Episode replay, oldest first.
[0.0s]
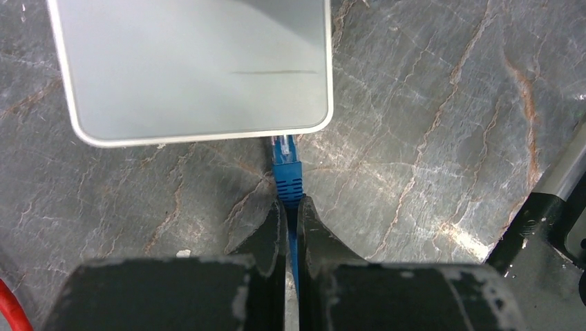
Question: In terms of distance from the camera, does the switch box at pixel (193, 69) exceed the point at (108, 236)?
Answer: No

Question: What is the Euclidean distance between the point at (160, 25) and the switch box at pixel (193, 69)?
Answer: 2.0 centimetres

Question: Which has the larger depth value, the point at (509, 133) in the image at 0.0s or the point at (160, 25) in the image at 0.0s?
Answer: The point at (509, 133) in the image at 0.0s

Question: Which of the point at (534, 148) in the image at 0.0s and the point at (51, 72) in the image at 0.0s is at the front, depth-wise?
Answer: The point at (51, 72) in the image at 0.0s

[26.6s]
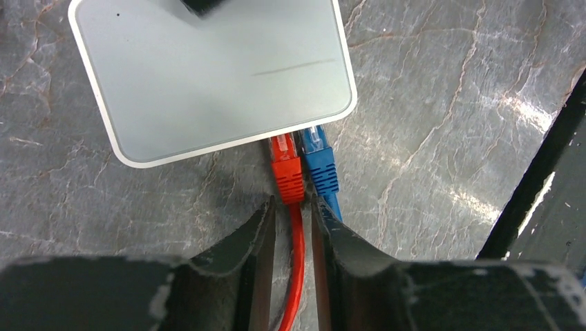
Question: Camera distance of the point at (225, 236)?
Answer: 15.1 centimetres

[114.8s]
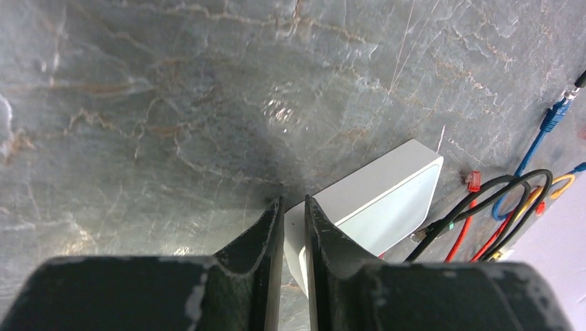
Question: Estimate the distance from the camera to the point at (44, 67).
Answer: 7.3 centimetres

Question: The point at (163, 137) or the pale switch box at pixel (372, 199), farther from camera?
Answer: The pale switch box at pixel (372, 199)

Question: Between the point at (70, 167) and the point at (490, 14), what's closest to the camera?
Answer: The point at (70, 167)

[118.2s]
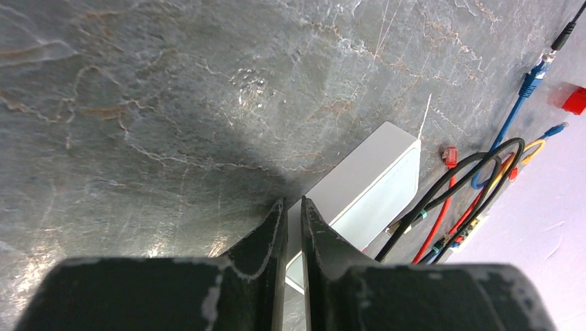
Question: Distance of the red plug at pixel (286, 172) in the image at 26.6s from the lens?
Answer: 13.9 centimetres

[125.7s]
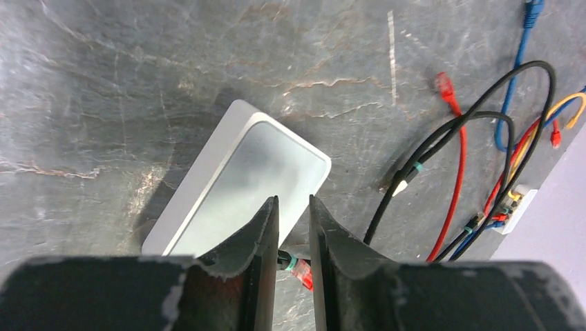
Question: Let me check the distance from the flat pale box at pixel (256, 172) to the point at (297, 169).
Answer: 2.6 centimetres

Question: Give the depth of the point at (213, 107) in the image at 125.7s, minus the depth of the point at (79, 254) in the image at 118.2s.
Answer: 5.3 centimetres

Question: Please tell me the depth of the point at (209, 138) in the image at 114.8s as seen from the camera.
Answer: 10.9 centimetres

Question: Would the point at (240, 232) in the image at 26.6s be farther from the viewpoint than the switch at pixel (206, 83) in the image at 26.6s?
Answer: No

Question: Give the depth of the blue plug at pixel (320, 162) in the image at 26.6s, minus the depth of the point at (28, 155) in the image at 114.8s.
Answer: 5.9 centimetres

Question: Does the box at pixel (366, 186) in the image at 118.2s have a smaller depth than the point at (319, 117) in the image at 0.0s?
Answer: No

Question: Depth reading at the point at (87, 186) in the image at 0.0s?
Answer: 13.7 centimetres

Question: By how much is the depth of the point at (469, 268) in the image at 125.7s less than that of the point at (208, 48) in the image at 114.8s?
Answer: 5.9 centimetres

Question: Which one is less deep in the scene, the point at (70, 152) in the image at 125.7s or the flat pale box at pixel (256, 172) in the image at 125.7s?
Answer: The point at (70, 152) in the image at 125.7s

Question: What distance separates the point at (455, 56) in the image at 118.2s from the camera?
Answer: 18.1 centimetres

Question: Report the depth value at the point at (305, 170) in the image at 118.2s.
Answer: 14.8 centimetres

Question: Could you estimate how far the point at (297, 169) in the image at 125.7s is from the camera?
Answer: 17.2 centimetres

